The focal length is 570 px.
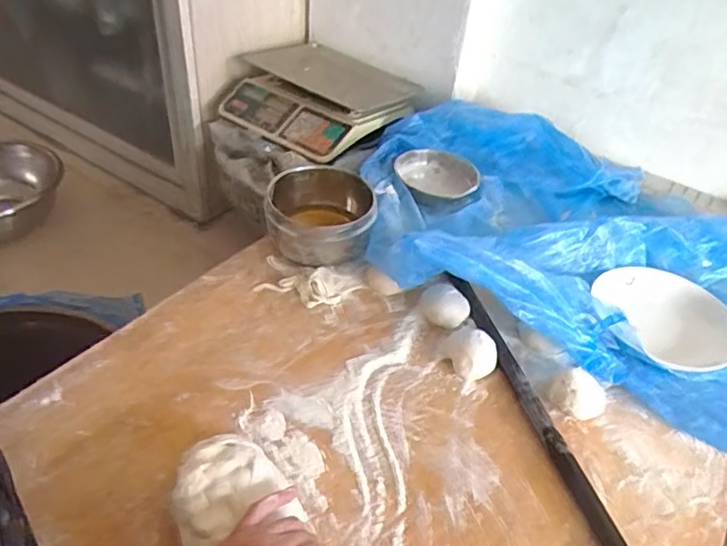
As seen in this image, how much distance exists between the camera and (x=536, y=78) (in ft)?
3.88

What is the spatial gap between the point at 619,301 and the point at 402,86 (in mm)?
652

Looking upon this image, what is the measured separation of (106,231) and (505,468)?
1.14 meters

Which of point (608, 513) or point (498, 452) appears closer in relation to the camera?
point (608, 513)

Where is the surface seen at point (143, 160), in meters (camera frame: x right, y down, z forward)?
(-0.633, -0.323, 1.656)

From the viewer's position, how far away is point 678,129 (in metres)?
1.09

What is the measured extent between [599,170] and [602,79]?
0.768ft

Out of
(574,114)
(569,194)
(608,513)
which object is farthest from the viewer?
(574,114)

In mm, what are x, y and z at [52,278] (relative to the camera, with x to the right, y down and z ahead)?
(-771, 15, 1427)

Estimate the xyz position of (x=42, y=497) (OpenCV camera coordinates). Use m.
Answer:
(-0.310, 0.217, 0.554)

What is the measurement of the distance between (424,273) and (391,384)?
143 millimetres

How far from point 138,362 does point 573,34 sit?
0.96m

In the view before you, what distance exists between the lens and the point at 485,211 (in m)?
0.90

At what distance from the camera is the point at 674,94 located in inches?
42.07

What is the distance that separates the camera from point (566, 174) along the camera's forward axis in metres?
1.05

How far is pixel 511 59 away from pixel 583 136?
0.721 ft

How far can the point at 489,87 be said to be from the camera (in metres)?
1.25

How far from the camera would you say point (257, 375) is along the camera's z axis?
0.69 m

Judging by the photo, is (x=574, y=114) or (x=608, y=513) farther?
(x=574, y=114)

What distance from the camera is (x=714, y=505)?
593 millimetres

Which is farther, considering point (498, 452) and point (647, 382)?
point (647, 382)

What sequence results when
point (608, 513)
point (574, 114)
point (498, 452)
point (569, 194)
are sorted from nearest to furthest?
point (608, 513)
point (498, 452)
point (569, 194)
point (574, 114)

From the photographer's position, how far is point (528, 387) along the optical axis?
676 millimetres
